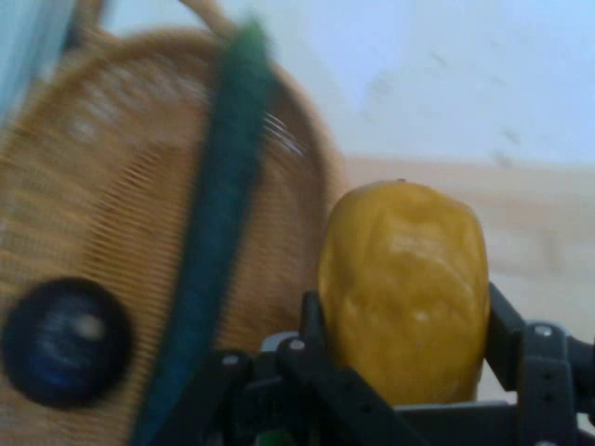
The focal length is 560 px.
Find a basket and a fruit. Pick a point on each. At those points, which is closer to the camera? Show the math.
Basket: pixel (99, 150), depth: about 42.5 cm
Fruit: pixel (403, 269), depth: about 15.2 cm
Compare the depths: 15.2 < 42.5
Closer to the camera: fruit
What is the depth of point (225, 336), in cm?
37.0
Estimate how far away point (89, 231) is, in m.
0.416
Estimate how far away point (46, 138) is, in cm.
41.5
